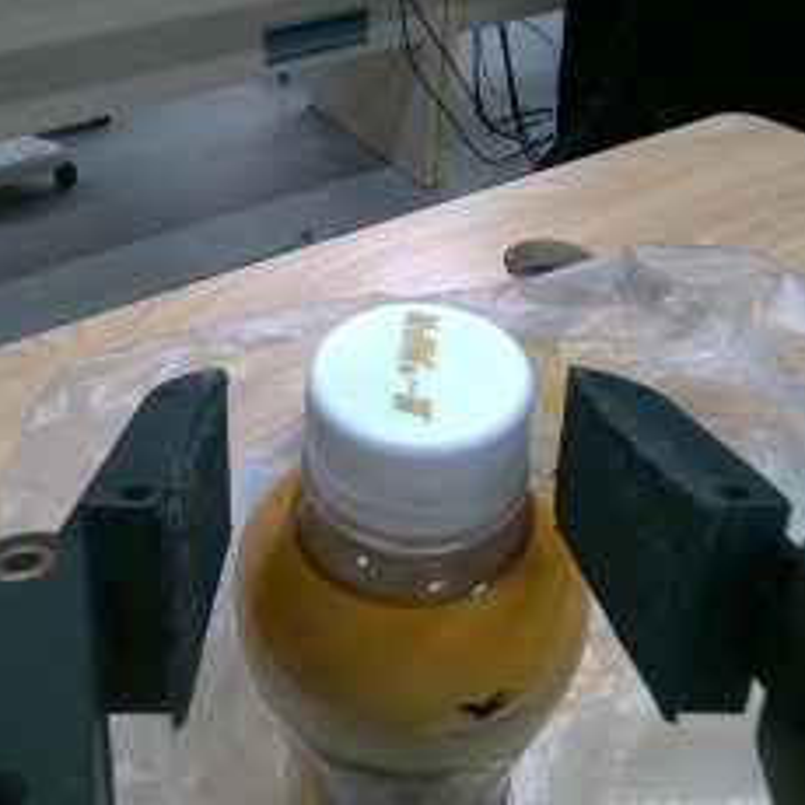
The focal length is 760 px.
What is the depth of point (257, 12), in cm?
131.1
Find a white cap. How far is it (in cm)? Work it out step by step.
Position in the image: (421, 372)
Endpoints: (418, 306), (418, 537)
Apparent size = 537 - 306 = 231 px
Actual size: about 3.0 cm
Distance = focal length * actual size / apparent size = 760 * 3.0 / 231 = 9.9 cm
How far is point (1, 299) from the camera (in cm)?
146.7
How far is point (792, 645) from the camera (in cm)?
6.5
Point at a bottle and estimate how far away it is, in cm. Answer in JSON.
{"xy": [411, 593], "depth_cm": 10.5}
